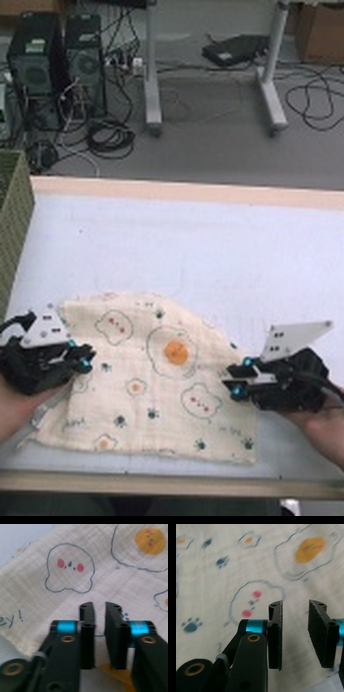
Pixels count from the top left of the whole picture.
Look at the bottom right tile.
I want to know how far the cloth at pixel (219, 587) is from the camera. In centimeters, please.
16.8 centimeters
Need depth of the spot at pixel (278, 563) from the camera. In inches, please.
6.7 inches
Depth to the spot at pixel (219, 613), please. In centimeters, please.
15.1 centimeters
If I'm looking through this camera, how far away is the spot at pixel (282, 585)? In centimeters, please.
15.5 centimeters
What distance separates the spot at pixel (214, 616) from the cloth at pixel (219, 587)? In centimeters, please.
3.5 centimeters
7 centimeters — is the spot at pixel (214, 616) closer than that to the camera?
no
